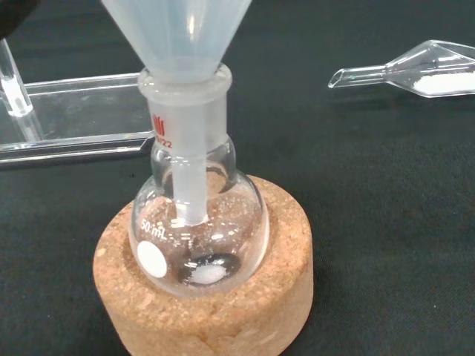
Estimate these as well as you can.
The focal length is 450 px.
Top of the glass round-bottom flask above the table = 7cm.
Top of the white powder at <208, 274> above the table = 4cm.
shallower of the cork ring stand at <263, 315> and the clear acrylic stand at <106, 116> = The cork ring stand.
